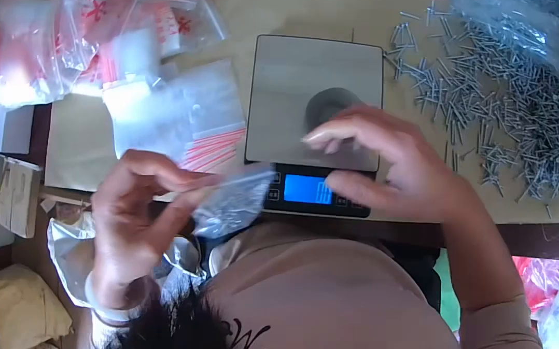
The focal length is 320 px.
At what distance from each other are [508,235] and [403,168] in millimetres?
369

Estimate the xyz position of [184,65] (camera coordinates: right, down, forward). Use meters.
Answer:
(-0.130, -0.150, 0.405)

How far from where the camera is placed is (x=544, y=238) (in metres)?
0.41

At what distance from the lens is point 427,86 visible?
0.40 m

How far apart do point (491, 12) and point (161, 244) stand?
0.54 metres

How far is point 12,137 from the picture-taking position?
0.38 meters

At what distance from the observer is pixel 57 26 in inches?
11.67

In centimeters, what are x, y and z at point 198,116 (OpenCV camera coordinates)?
(-10.7, -7.6, 40.8)

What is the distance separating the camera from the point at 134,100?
1.310 feet

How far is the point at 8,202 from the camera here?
21.43 inches

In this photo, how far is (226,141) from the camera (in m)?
0.41

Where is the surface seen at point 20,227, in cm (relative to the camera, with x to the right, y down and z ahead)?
(-59.2, 12.5, 54.7)

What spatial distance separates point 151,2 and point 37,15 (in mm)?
164

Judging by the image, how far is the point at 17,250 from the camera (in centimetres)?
92.1

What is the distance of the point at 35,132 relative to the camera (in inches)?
16.86
